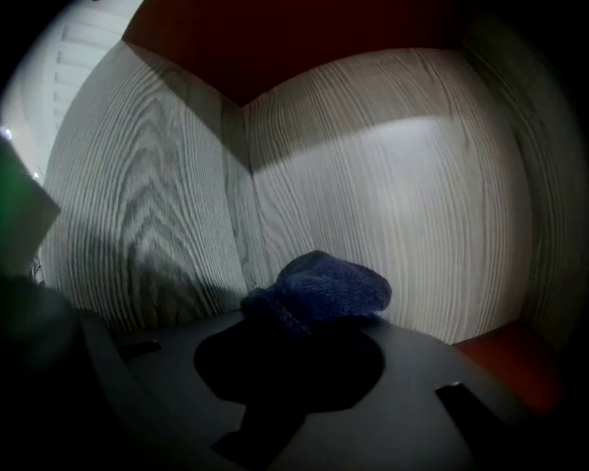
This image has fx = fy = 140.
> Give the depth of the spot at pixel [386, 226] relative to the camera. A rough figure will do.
8 centimetres
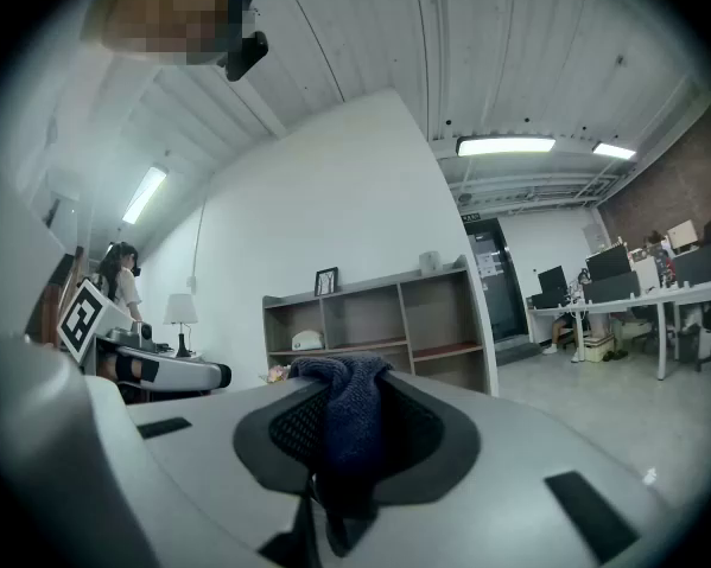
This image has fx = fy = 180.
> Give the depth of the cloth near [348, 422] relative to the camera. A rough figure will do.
8 centimetres
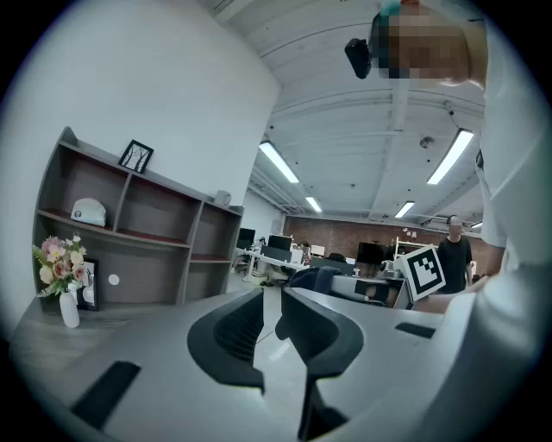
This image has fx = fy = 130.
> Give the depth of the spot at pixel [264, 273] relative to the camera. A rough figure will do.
339 centimetres
